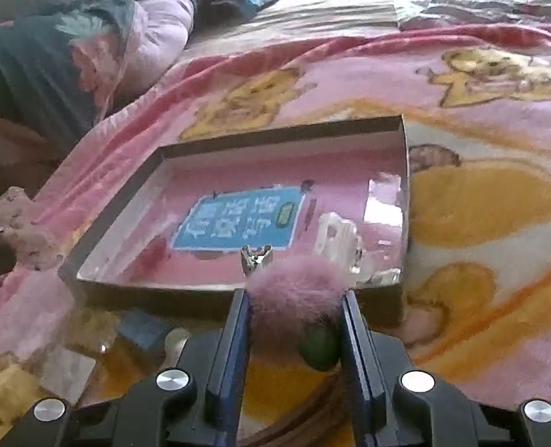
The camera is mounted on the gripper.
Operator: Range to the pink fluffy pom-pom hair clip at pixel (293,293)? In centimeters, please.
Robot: 12.0 centimeters.
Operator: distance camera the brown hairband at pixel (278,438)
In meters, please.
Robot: 0.209 meters.
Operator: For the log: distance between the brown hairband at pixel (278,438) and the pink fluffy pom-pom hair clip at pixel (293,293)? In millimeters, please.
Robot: 135 millimeters.
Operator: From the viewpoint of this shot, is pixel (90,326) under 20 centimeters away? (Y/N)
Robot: N.
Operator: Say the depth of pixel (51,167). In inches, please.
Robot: 27.2 inches.
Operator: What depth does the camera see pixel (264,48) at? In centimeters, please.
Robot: 74.5 centimeters.
